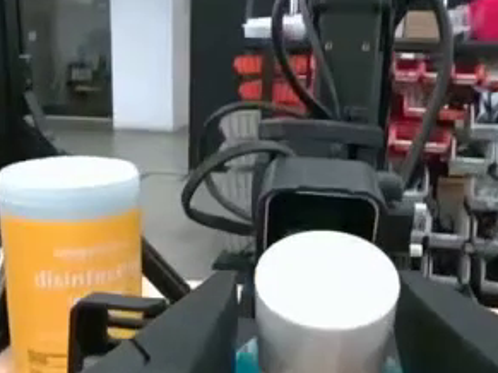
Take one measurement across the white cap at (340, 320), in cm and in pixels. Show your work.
Actual size: about 2.0 cm
Endpoints: (257, 320), (392, 320)
Apparent size = 392 - 257 = 135 px
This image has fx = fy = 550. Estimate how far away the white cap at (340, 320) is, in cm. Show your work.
Depth = focal length * actual size / apparent size = 550 * 2.0 / 135 = 8.1 cm
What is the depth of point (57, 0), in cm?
512.1
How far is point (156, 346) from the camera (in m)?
0.07
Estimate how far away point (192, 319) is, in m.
0.08
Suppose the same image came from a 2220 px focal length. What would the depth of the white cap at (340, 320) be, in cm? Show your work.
Depth = focal length * actual size / apparent size = 2220 * 2.0 / 135 = 32.9 cm
